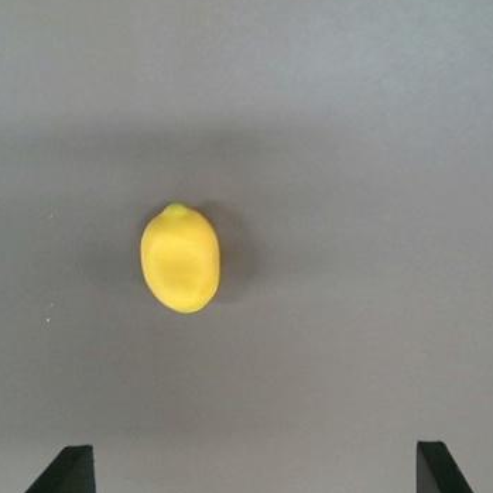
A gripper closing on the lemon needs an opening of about 6 cm.
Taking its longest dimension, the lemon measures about 9 cm.
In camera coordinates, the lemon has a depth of 43 cm.
